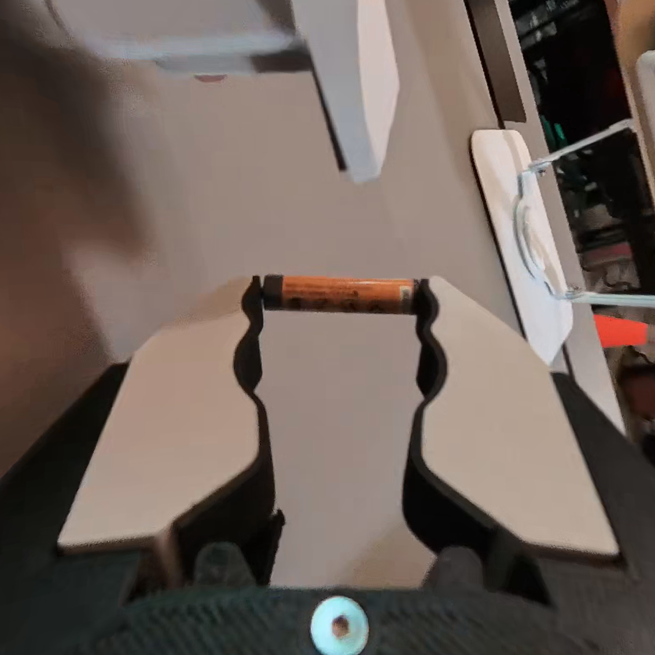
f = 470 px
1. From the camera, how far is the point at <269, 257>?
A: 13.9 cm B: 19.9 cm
B
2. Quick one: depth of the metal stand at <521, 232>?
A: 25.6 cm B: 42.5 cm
B
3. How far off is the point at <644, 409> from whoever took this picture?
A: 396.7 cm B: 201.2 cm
A
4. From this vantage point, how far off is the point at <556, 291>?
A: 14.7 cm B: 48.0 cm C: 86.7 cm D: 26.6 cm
B
